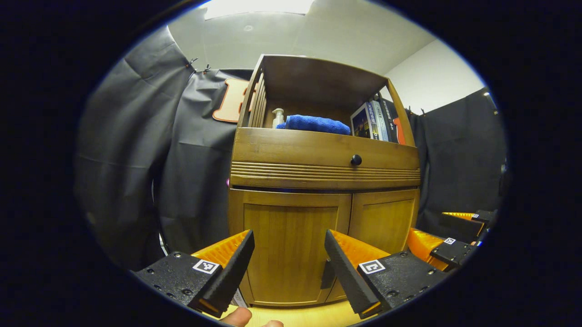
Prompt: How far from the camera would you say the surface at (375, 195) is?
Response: 30 centimeters

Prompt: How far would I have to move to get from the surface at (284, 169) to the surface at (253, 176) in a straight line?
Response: 6 centimeters

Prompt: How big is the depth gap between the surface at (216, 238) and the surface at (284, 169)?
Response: 24 centimeters

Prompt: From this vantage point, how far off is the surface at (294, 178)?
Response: 29 centimeters

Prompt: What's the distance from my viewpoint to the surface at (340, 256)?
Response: 9 centimeters

